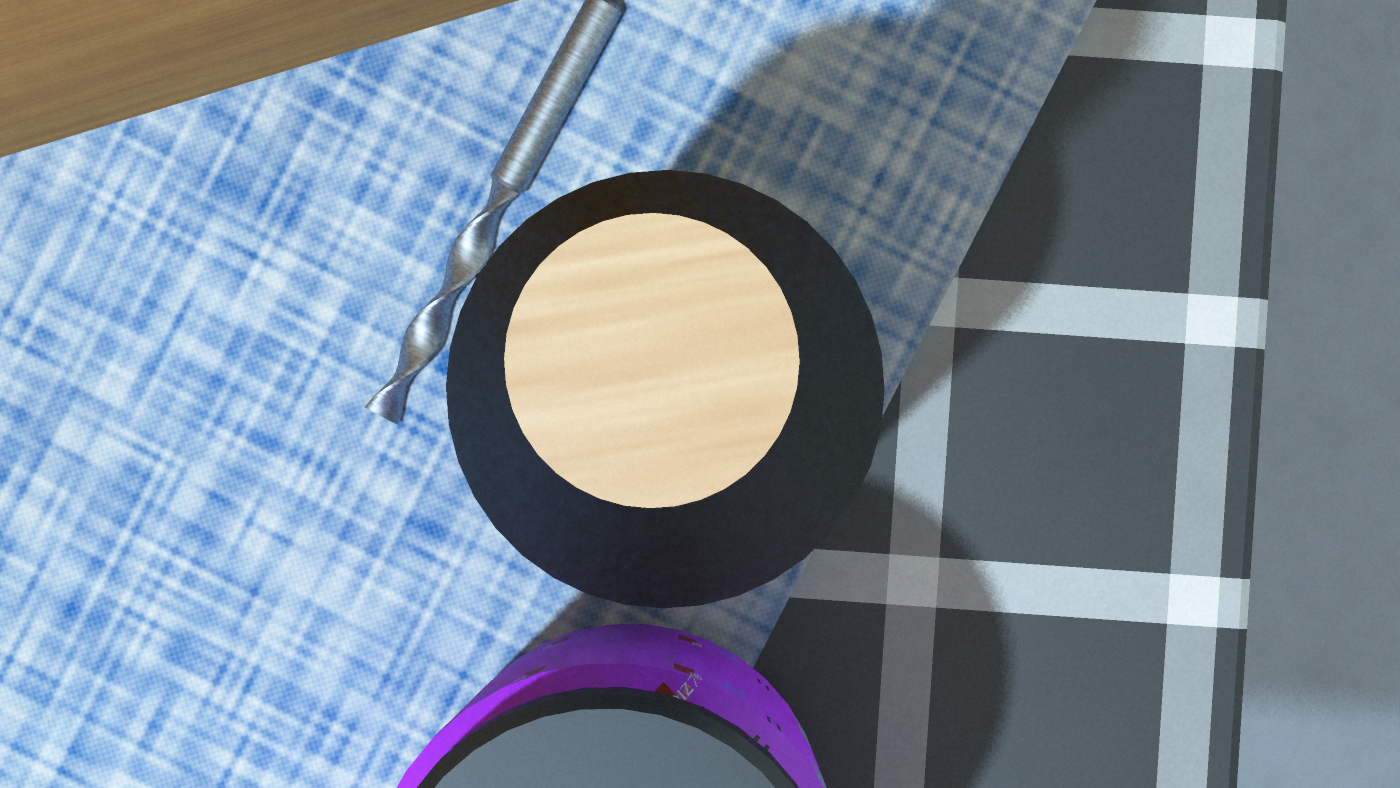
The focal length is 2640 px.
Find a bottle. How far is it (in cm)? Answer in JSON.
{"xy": [665, 389], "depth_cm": 26.8}
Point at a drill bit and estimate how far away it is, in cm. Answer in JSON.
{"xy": [502, 193], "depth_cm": 49.4}
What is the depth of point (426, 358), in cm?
49.4
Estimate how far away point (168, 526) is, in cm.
49.9
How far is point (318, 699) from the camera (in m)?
0.498
